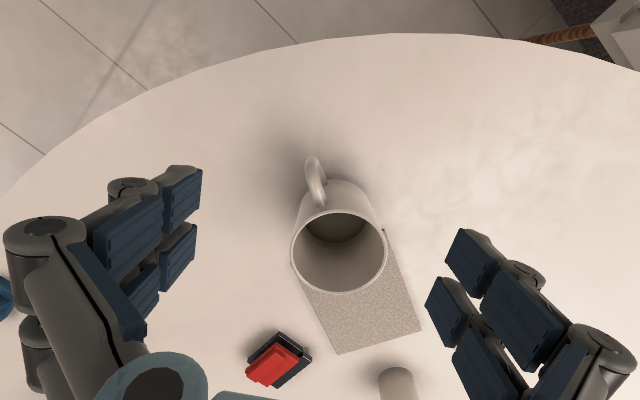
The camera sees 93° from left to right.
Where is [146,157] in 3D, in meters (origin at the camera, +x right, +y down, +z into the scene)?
(-0.186, -0.046, 0.325)

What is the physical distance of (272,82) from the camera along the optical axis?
0.30 meters

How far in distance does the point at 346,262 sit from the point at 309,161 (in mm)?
116

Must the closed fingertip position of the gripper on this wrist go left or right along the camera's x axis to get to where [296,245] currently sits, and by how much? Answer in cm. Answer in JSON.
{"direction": "left", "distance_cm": 2.4}

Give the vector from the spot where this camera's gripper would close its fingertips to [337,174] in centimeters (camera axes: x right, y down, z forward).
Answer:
(1.7, -4.8, 18.1)

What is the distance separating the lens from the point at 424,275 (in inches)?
14.72

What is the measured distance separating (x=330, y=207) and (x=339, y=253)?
0.323 ft

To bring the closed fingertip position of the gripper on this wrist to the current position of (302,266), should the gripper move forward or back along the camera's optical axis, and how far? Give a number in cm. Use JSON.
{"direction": "forward", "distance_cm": 13.2}

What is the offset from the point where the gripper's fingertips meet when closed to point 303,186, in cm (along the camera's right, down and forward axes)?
(-2.0, -3.6, 18.7)

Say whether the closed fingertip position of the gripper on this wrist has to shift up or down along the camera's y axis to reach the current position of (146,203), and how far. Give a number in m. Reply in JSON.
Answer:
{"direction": "up", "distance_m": 0.020}

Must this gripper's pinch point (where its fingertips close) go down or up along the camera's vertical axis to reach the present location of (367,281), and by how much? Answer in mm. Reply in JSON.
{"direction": "down", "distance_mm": 52}

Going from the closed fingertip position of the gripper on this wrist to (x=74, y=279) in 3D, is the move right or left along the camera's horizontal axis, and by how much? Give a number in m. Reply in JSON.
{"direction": "left", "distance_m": 0.051}

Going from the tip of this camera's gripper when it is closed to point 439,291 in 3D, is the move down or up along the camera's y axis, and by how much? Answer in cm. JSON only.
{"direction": "down", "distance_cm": 2.4}

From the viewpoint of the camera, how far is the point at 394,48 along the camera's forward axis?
0.28m

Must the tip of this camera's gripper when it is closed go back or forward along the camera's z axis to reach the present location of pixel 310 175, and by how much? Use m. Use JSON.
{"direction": "forward", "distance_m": 0.102}

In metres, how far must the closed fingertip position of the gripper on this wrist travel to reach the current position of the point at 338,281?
0.15

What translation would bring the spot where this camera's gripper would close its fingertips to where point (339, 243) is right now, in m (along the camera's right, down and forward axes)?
(0.021, 0.030, 0.203)

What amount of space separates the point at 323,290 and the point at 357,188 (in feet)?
0.36

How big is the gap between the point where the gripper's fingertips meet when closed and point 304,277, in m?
0.13

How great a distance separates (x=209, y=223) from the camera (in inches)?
13.85
